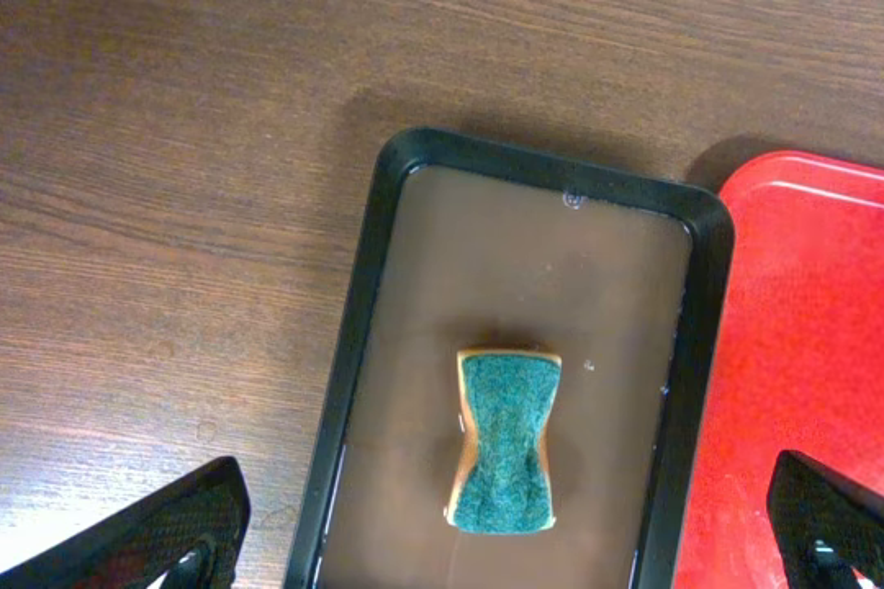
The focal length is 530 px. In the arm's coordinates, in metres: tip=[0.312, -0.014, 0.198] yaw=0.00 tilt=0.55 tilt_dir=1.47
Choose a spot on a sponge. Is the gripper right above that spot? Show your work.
Sponge: at (509, 440)
Spot straight below the gripper: (487, 392)
Gap right in the picture ≈ 0.011 m
Gap up in the picture ≈ -0.024 m
Picture right, in the arm's axes = (cos(yaw), sin(yaw)) = (cos(0.00), sin(0.00)) = (1.000, 0.000)
Picture up, in the arm's axes = (-sin(yaw), cos(yaw)) = (0.000, 1.000)
Move = gap right × picture right + gap up × picture up = 0.011 × (1.000, 0.000) + (-0.024) × (0.000, 1.000) = (0.011, -0.024) m
New position = tip + move = (0.312, -0.014) + (0.011, -0.024) = (0.323, -0.038) m
Length of the move = √(0.011² + (-0.024)²) = 0.026 m
Lined up (within 0.02 m)? 0.026 ≥ 0.02, so no
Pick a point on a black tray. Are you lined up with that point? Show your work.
Black tray: at (351, 328)
Spot straight below the gripper: (487, 392)
Gap right in the picture ≈ -0.071 m
Gap up in the picture ≈ 0.032 m
Picture right, in the arm's axes = (cos(yaw), sin(yaw)) = (cos(0.00), sin(0.00)) = (1.000, 0.000)
Picture up, in the arm's axes = (-sin(yaw), cos(yaw)) = (0.000, 1.000)
Move = gap right × picture right + gap up × picture up = -0.071 × (1.000, 0.000) + 0.032 × (0.000, 1.000) = (-0.071, 0.032) m
New position = tip + move = (0.312, -0.014) + (-0.071, 0.032) = (0.241, 0.018) m
Length of the move = √((-0.071)² + 0.032²) = 0.078 m
Lined up (within 0.02 m)? 0.078 ≥ 0.02, so no
